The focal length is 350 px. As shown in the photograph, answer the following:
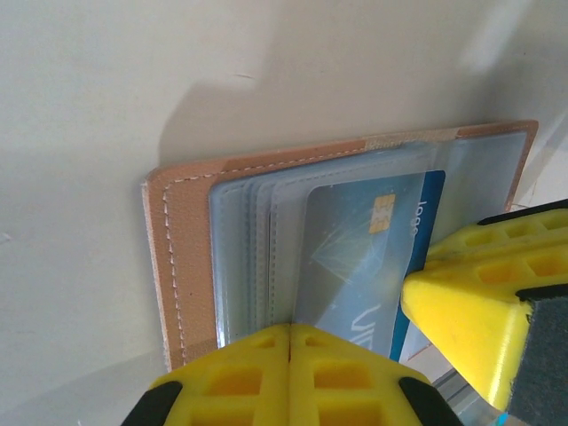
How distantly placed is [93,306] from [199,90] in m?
0.049

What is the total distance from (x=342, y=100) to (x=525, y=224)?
0.268ft

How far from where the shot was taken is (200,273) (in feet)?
0.250

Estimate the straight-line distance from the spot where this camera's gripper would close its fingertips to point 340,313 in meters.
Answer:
0.020

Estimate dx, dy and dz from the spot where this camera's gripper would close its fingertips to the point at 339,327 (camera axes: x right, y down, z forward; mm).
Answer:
(15, 1, 14)

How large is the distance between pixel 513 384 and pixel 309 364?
6.1cm

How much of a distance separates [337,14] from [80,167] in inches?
2.49

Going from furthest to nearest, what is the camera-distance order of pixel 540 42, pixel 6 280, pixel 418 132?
1. pixel 540 42
2. pixel 418 132
3. pixel 6 280

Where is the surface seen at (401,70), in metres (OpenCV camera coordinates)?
(0.033, -0.040, 0.097)

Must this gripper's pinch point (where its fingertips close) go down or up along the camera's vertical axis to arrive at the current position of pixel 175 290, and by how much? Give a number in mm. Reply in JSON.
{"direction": "up", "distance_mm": 18}

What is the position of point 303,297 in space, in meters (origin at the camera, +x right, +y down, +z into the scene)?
(0.005, 0.023, 0.093)

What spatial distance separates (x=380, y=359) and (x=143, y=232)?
55 mm

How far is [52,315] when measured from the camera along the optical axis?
0.067 m

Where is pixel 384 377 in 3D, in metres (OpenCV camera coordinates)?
(0.018, 0.030, 0.064)

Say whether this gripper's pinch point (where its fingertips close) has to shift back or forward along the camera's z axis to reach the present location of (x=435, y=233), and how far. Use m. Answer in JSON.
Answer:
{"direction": "forward", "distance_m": 0.032}

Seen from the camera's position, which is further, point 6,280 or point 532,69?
point 532,69

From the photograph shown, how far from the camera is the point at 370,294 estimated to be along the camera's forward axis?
0.110m

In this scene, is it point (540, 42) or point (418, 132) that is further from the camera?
point (540, 42)

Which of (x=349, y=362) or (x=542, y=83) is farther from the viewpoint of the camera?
(x=542, y=83)

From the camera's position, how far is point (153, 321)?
0.081 metres

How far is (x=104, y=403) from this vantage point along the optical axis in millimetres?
82

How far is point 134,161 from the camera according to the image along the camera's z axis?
0.066 meters

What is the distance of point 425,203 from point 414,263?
2.1 cm

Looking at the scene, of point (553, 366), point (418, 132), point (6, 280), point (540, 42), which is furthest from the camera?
point (540, 42)

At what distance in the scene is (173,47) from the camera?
0.204ft

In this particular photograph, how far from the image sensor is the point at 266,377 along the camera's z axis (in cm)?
6.5

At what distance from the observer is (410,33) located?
9.3cm
